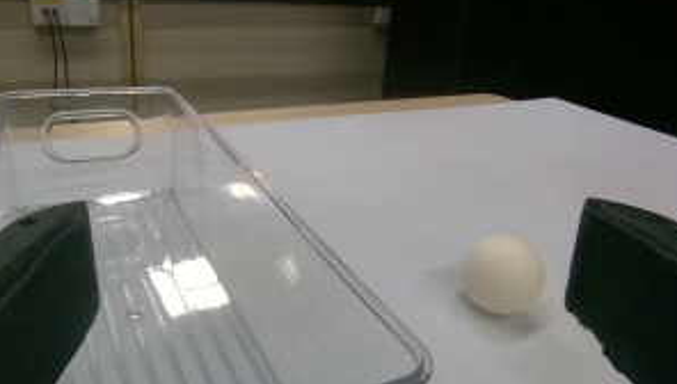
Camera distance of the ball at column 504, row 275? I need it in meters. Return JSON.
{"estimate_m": 0.243}

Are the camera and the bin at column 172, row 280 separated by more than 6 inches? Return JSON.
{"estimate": true}

